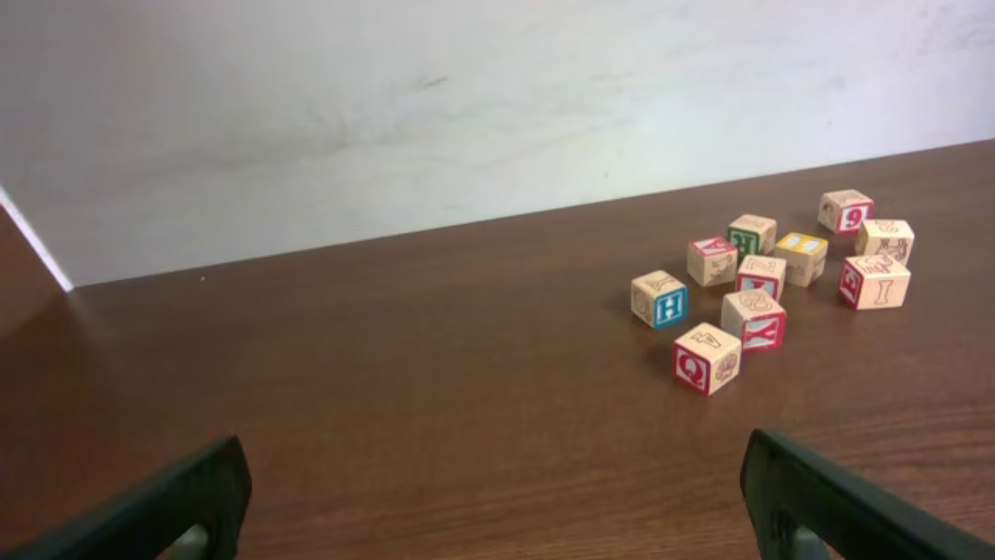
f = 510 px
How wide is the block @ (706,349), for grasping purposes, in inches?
1.8in.

